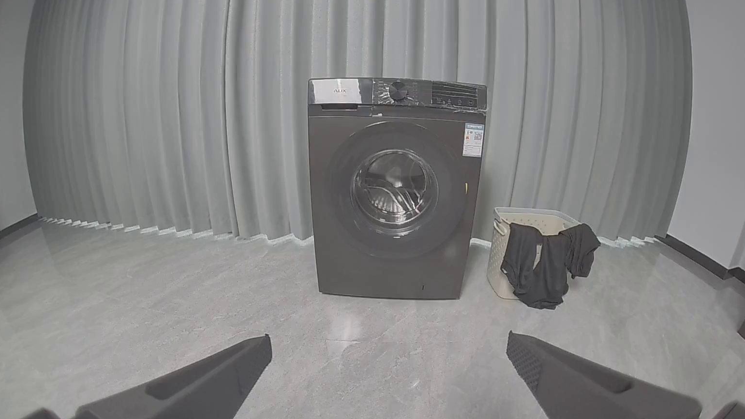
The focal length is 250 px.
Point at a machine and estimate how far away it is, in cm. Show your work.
Pixel: (395, 146)
Edges: (311, 186), (477, 190)
Apparent size = sqrt((477 - 311)^2 + (190 - 186)^2) = 166 px
Real size: about 58.0 cm
Distance = focal length * real size / apparent size = 250 * 58.0 / 166 = 87.3 cm
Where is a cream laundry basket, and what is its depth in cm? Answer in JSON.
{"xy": [550, 221], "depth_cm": 110.7}
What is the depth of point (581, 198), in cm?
137.7
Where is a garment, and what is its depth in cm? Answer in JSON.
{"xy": [540, 286], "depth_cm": 90.9}
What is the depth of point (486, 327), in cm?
85.4
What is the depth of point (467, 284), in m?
1.122
